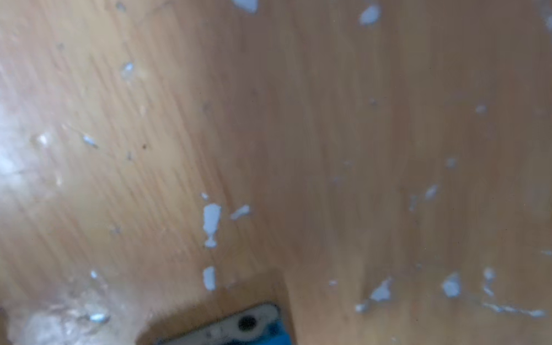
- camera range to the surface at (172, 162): 83 millimetres
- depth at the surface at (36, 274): 76 millimetres
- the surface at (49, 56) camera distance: 67 millimetres
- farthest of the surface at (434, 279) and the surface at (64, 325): the surface at (434, 279)
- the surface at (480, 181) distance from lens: 121 millimetres
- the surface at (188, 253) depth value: 91 millimetres
